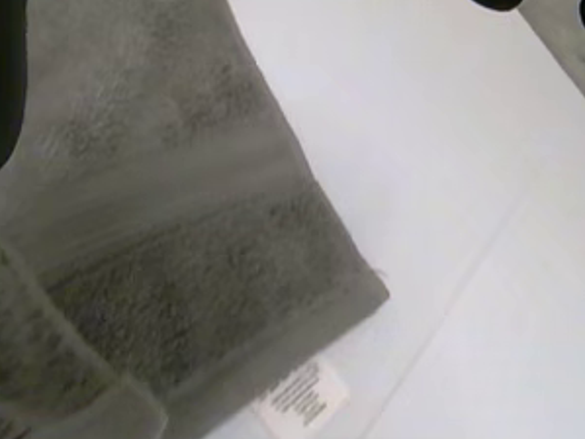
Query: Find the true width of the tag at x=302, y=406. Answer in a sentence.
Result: The span of the tag at x=302, y=406 from edge to edge is 0.9 inches.
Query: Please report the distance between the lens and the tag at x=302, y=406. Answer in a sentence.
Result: The scene depth at the tag at x=302, y=406 is 11.9 inches.
